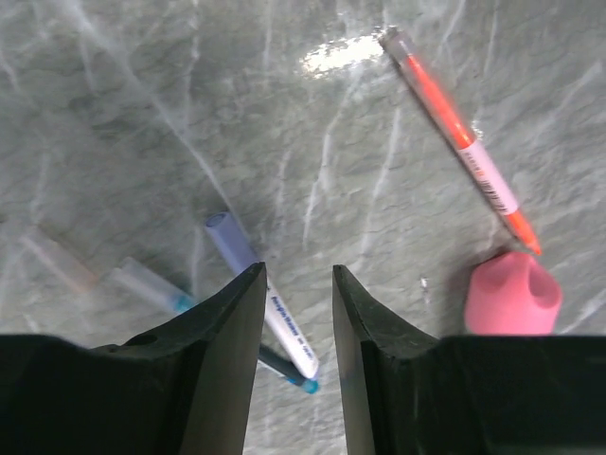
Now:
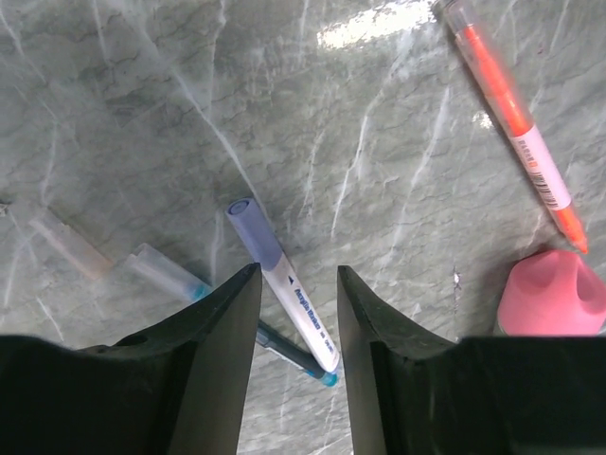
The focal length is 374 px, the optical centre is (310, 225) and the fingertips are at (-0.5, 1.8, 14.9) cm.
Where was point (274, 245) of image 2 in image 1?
[251, 255]
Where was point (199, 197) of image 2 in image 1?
[179, 212]
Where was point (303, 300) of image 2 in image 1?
[280, 307]
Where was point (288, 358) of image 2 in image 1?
[270, 366]
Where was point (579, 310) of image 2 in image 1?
[534, 305]
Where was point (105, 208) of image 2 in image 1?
[91, 224]
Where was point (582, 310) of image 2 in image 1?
[537, 305]
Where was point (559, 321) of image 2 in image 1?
[518, 317]
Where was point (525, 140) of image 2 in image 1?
[470, 152]
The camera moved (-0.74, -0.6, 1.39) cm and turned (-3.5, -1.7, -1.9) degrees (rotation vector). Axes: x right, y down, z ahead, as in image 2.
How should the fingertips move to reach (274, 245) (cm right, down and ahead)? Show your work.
In image 1: (251, 255)
Lens distortion: small
With the camera's turn undone = (251, 255) rotated by (3.5, 1.7, 1.9) degrees = (262, 230)
Parallax in y = 230 − 245 = -15 px
Pixels from centre = 230 − 225 = 5 px
Depth = (focal length × move down − pixels from centre × move ahead) ÷ parallax = (374 × (-0.6) − 5 × 1.39) ÷ (-15) = (-224.4 − 6.95) ÷ (-15) = -231.35 ÷ (-15) = 15.4 cm
Right of the camera = (x − centre x) × depth ÷ focal length = (274 − 310) × 15.4 ÷ 374 = -1.5 cm
Down from the camera = (y − centre y) × depth ÷ focal length = (245 − 225) × 15.4 ÷ 374 = 0.8 cm
From the fingertips = (right, down, depth) − fingertips = (-1.5, 0.8, 15.4) − (-0.5, 1.8, 14.9) = (-1.0, -1.0, 0.5) cm
Between the fingers? maybe
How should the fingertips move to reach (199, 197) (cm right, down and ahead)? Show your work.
In image 1: (179, 212)
Lens distortion: small
With the camera's turn undone = (179, 212) rotated by (3.5, 1.7, 1.9) degrees = (192, 185)
Parallax in y = 185 − 197 = -12 px
Pixels from centre = 185 − 225 = -40 px
Depth = (focal length × move down − pixels from centre × move ahead) ÷ parallax = (374 × (-0.6) − (-40) × 1.39) ÷ (-12) = (-224.4 − (-55.6)) ÷ (-12) = -168.8 ÷ (-12) = 14.1 cm
Right of the camera = (x − centre x) × depth ÷ focal length = (199 − 310) × 14.1 ÷ 374 = -4.2 cm
Down from the camera = (y − centre y) × depth ÷ focal length = (197 − 225) × 14.1 ÷ 374 = -1.1 cm
From the fingertips = (right, down, depth) − fingertips = (-4.2, -1.1, 14.1) − (-0.5, 1.8, 14.9) = (-3.7, -2.9, -0.8) cm
Between the fingers? no
